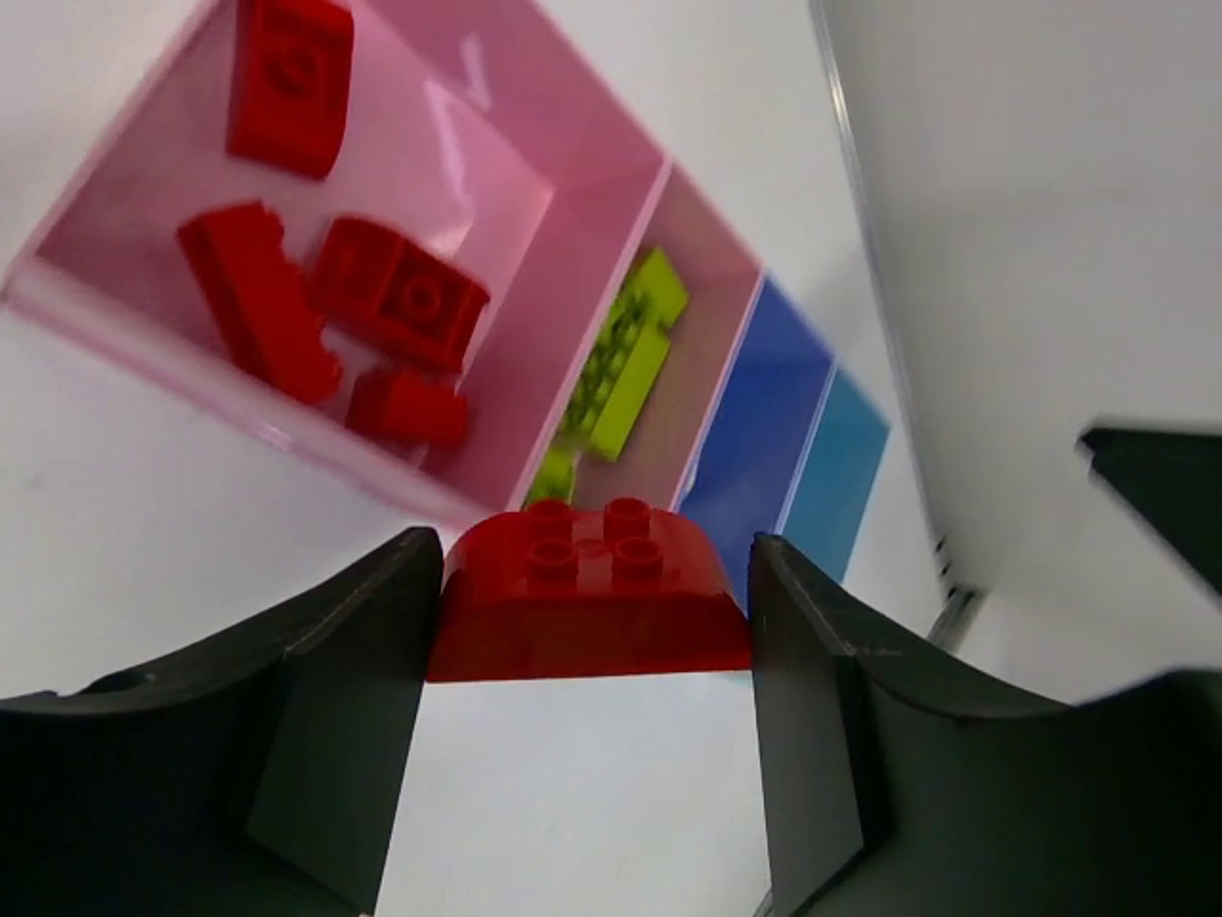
Operator: Would a student be correct in claiming the camera is closer to the red lego at (558, 591) than to the lime green lego at (558, 476)?
Robot: yes
Operator: In a camera frame with z pointing forward, is the z-offset from the lime green lego at (558, 476) to the red lego at (558, 591) positive or negative?
Robot: negative
